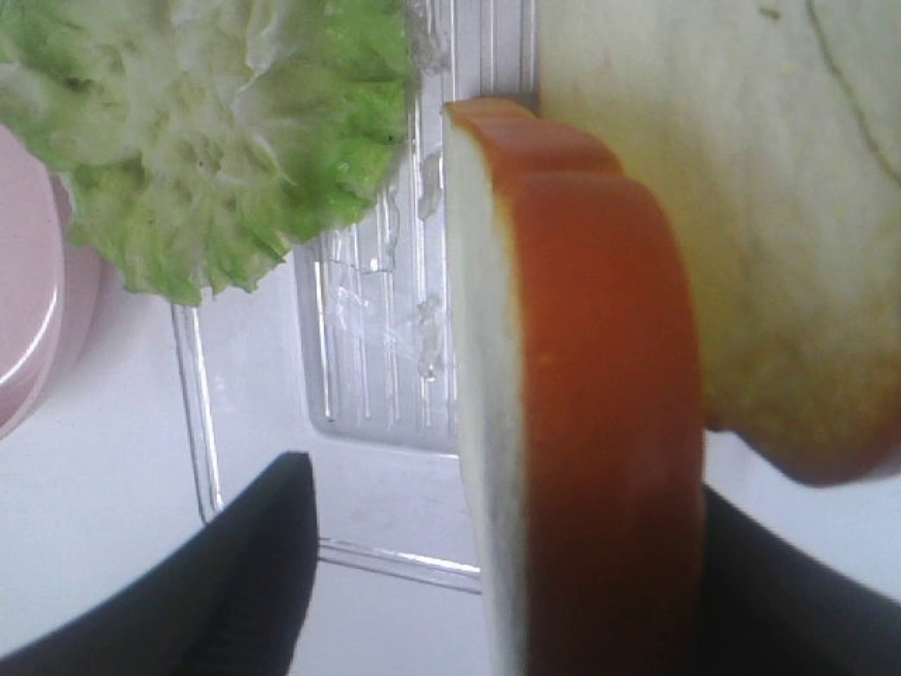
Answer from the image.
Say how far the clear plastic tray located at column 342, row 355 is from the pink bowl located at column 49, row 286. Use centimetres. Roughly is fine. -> Approx. 11 centimetres
